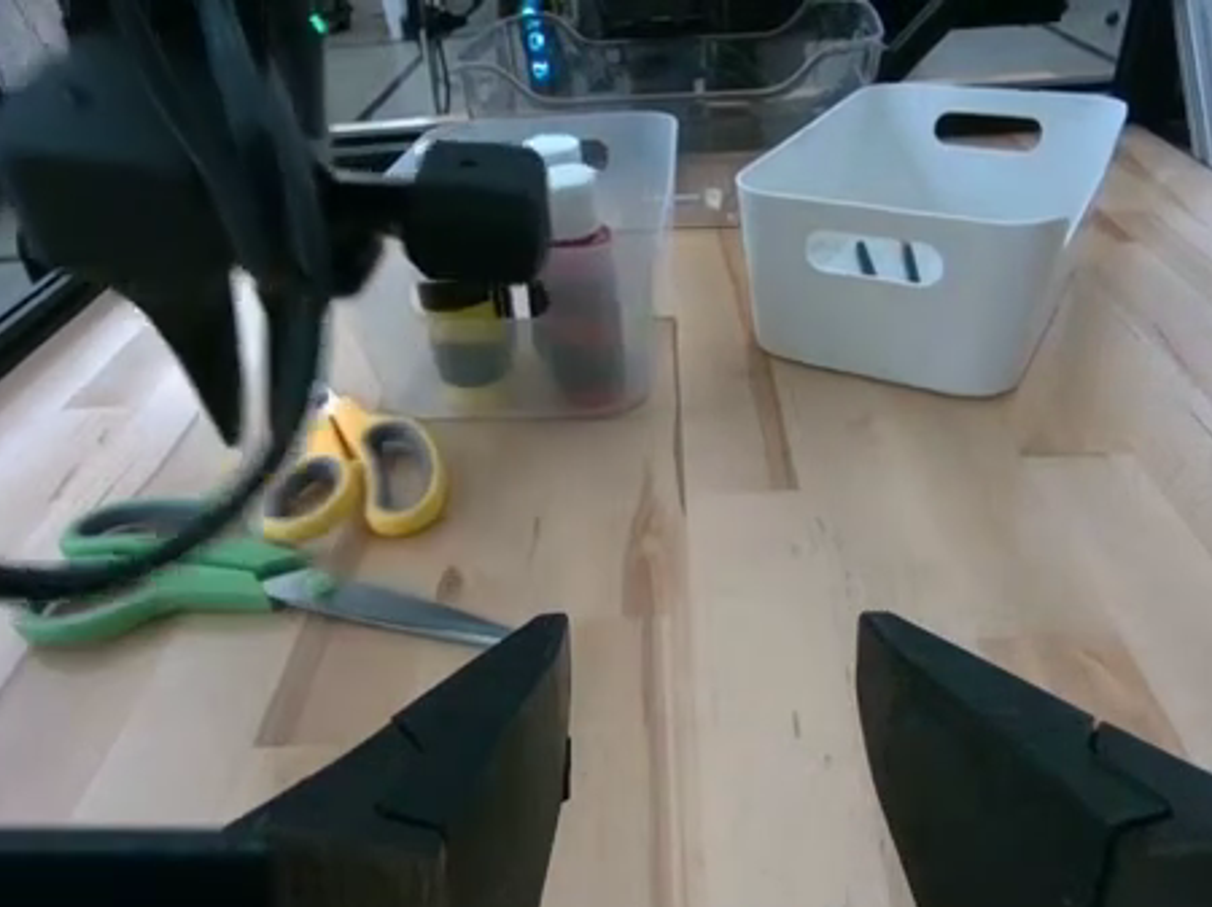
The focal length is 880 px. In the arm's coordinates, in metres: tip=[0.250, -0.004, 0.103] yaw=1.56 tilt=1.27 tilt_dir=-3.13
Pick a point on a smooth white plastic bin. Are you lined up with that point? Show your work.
Smooth white plastic bin: pixel (836, 310)
Going straight down, the gripper lands: below the image
Offset right in the image ≈ 0.068 m
Offset up in the image ≈ 0.273 m
Image right, in the arm's axes = (cos(yaw), sin(yaw)) = (cos(1.56), sin(1.56)) = (0.011, 1.000)
Image up, in the arm's axes = (-sin(yaw), cos(yaw)) = (-1.000, 0.011)
Move = offset right × image right + offset up × image up = 0.068 × (0.011, 1.000) + 0.273 × (-1.000, 0.011) = (-0.272, 0.071) m
Target = tip + move = (0.250, -0.004) + (-0.272, 0.071) = (-0.022, 0.067) m
Distance to move = √((-0.272)² + 0.071²) = 0.281 m
Lined up (within 0.02 m)? 0.281 ≥ 0.02, so no
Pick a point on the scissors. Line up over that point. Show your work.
Scissors: pixel (238, 577)
Going straight down, the gripper lands: below the image
Offset right in the image ≈ -0.161 m
Offset up in the image ≈ 0.148 m
Image right, in the arm's axes = (cos(yaw), sin(yaw)) = (cos(1.56), sin(1.56)) = (0.011, 1.000)
Image up, in the arm's axes = (-sin(yaw), cos(yaw)) = (-1.000, 0.011)
Move = offset right × image right + offset up × image up = -0.161 × (0.011, 1.000) + 0.148 × (-1.000, 0.011) = (-0.150, -0.159) m
Target = tip + move = (0.250, -0.004) + (-0.150, -0.159) = (0.100, -0.163) m
Distance to move = √((-0.150)² + (-0.159)²) = 0.219 m
Already lined up (within 0.02 m)? 0.219 ≥ 0.02, so no
